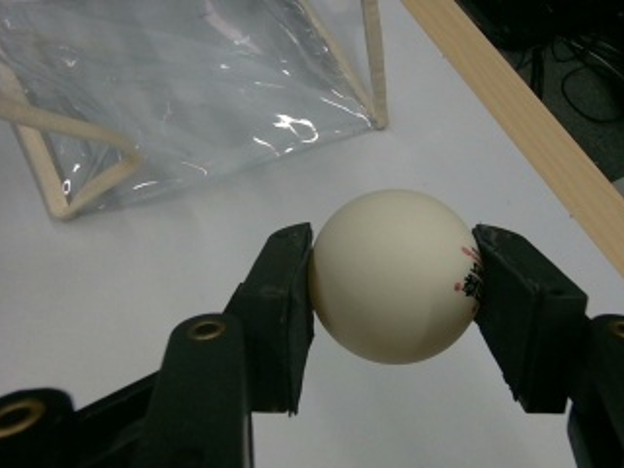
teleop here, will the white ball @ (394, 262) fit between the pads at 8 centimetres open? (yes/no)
yes
